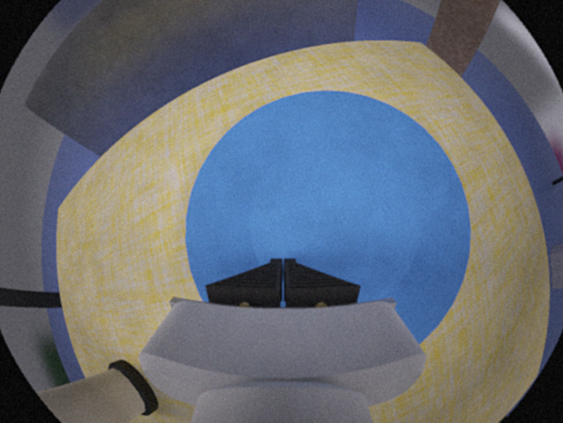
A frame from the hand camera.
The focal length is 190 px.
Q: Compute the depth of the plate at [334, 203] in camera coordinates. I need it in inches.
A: 5.9 inches.
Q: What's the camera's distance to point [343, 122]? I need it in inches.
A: 6.3 inches.
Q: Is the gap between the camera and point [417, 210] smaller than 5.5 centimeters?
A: No.
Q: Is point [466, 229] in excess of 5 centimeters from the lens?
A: Yes.
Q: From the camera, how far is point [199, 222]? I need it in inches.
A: 5.9 inches.
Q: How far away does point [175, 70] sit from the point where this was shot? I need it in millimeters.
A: 350 millimeters.
